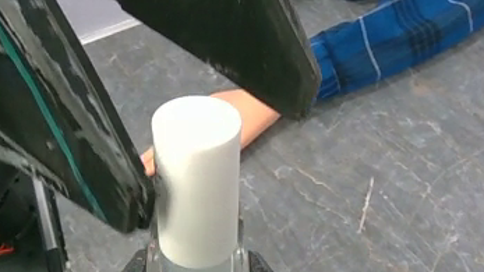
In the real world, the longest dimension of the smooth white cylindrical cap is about 0.03 meters.
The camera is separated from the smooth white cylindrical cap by 0.09 meters.
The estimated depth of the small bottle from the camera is 0.11 meters.
